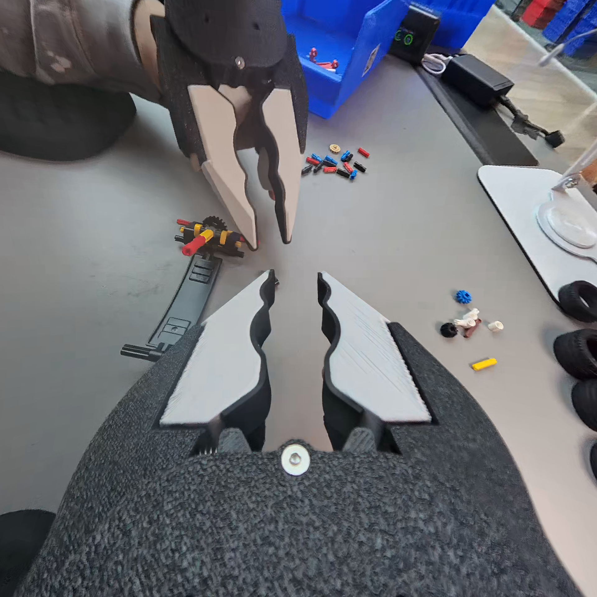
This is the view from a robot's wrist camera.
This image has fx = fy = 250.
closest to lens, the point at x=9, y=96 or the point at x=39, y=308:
the point at x=39, y=308
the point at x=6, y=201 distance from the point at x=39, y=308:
10.5 cm
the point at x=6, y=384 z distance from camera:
15.0 cm
